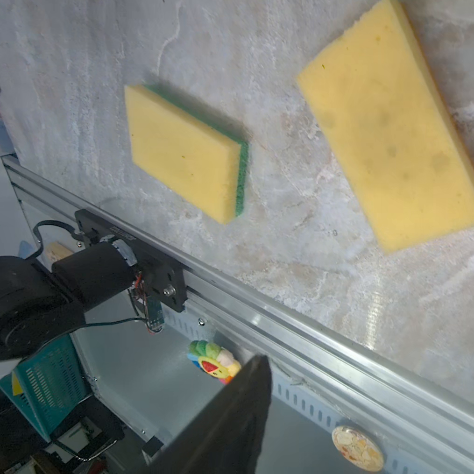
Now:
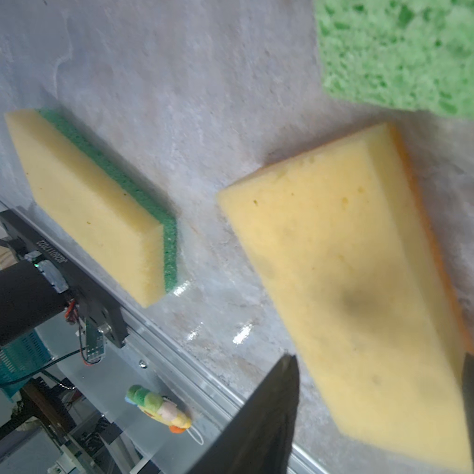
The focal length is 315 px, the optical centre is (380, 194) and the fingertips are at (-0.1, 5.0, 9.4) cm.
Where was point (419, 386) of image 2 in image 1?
[433, 163]
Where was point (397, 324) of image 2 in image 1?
[415, 115]
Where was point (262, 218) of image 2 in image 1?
[326, 77]
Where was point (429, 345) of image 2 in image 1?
[436, 121]
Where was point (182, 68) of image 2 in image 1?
[264, 15]
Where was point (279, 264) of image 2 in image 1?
[337, 110]
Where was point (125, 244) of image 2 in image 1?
[214, 159]
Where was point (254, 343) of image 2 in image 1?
[307, 239]
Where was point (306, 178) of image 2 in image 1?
[355, 33]
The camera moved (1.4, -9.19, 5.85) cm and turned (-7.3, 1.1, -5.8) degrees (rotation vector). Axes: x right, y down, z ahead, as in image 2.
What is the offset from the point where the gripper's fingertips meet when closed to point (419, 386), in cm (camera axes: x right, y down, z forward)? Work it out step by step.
In image 1: (433, 163)
Lens distortion: small
Corrected for the turn = (433, 163) rotated by (7.3, -1.1, 5.8) degrees = (433, 127)
Disparity in y = 127 − 386 = -259 px
Pixels from centre = 127 − 194 = -67 px
Depth = (focal length × move down − pixels from centre × move ahead) ÷ disparity = (315 × (-9.19) − (-67) × 5.85) ÷ (-259) = (-2894.85 − (-391.95)) ÷ (-259) = -2502.9 ÷ (-259) = 9.7 cm
Right of the camera ≈ 1.2 cm
Down from the camera ≈ 5.5 cm
From the fingertips = (right, down, depth) − fingertips = (1.2, 5.5, 9.7) − (-0.1, 5.0, 9.4) = (1.3, 0.5, 0.3) cm
Would closing now pinch that exact spot? yes
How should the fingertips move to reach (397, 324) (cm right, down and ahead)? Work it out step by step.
In image 1: (415, 115)
Lens distortion: small
Corrected for the turn = (415, 115) rotated by (7.3, -1.1, 5.8) degrees = (420, 75)
Disparity in y = 75 − 324 = -249 px
Pixels from centre = 75 − 194 = -119 px
Depth = (focal length × move down − pixels from centre × move ahead) ÷ disparity = (315 × (-9.19) − (-119) × 5.85) ÷ (-249) = (-2894.85 − (-696.15)) ÷ (-249) = -2198.7 ÷ (-249) = 8.8 cm
Right of the camera ≈ 0.5 cm
Down from the camera ≈ 3.4 cm
From the fingertips = (right, down, depth) − fingertips = (0.5, 3.4, 8.8) − (-0.1, 5.0, 9.4) = (0.6, -1.6, -0.6) cm
Would closing now pinch that exact spot? maybe
